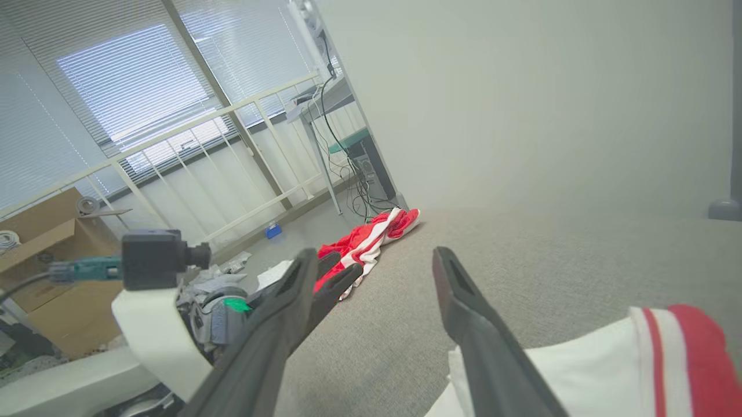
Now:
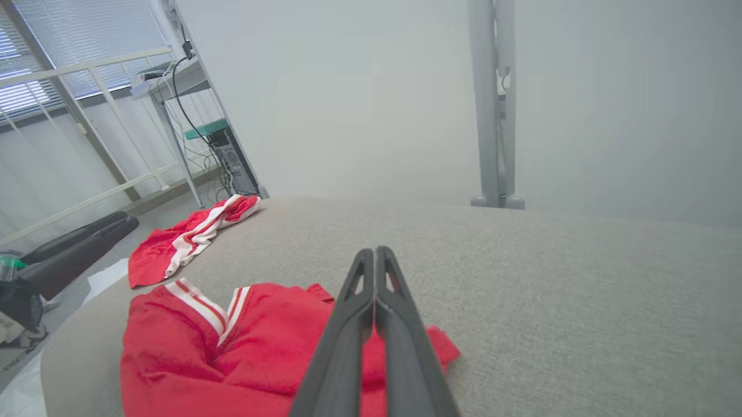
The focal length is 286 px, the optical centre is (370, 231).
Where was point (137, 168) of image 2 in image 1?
[289, 181]
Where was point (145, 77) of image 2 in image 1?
[297, 102]
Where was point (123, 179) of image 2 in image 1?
[280, 191]
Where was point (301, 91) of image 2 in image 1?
[452, 89]
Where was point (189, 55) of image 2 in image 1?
[333, 75]
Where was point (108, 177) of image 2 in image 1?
[269, 190]
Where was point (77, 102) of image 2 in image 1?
[247, 130]
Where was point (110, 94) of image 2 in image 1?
[269, 120]
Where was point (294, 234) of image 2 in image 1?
[480, 259]
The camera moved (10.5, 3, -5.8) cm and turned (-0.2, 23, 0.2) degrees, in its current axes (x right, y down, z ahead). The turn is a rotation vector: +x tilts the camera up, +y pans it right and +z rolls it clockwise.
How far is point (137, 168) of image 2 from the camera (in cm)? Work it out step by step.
In image 1: (289, 181)
Lens distortion: small
Without the rotation = (289, 181) rotated by (0.2, -23, -0.2) degrees = (140, 169)
Disparity in x = 140 − 137 = 3 px, too small to triangulate
Estimated depth ≈ 223.5 cm
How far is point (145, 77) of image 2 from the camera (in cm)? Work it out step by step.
In image 1: (297, 102)
Lens distortion: small
Without the rotation = (297, 102) rotated by (0.2, -23, -0.2) degrees = (151, 73)
Disparity in x = 151 − 145 = 6 px, too small to triangulate
Estimated depth ≈ 136.3 cm
